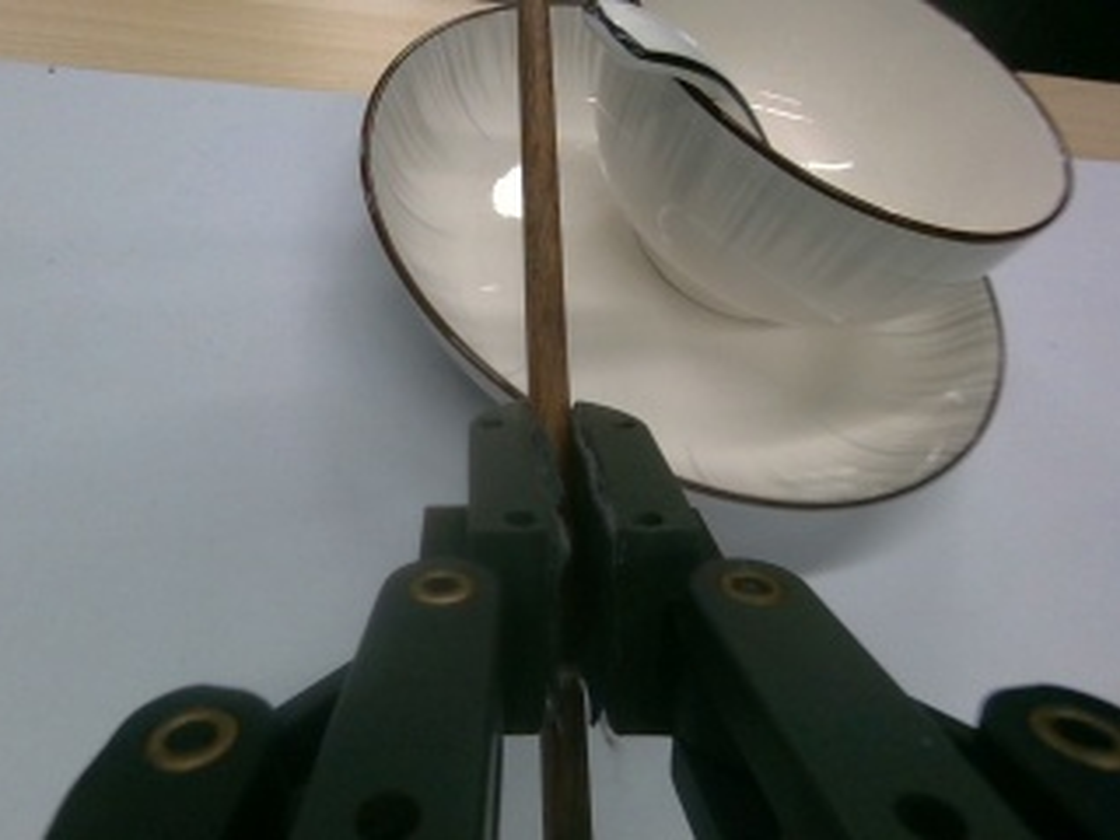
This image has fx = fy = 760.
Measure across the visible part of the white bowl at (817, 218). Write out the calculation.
True span ≈ 10.8 cm
Opposite edges: (607, 162), (1065, 162)
Span in pixels = 1065 - 607 = 458 px
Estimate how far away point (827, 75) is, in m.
0.214
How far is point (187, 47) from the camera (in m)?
0.270
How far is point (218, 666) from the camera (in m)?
0.140
